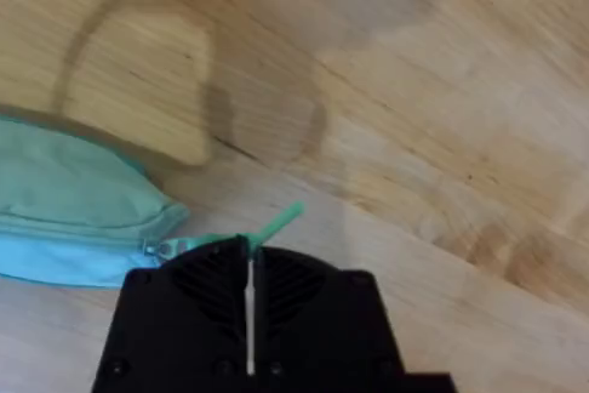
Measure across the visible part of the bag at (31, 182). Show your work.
Physical size ≈ 8.4 cm
Endpoints: (11, 276), (43, 129)
Size in pixels = √((43 − 11)² + (276 − 129)²) = 150 px
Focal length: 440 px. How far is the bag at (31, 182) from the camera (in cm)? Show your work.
Distance = focal length × physical size / size in pixels = 440 × 8.4 / 150 = 24.6 cm
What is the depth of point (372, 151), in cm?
27.2
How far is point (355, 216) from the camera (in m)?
0.288
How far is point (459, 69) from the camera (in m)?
0.260
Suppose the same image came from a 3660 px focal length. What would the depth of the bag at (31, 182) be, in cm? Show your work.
Distance = focal length × physical size / size in pixels = 3660 × 8.4 / 150 = 205.0 cm
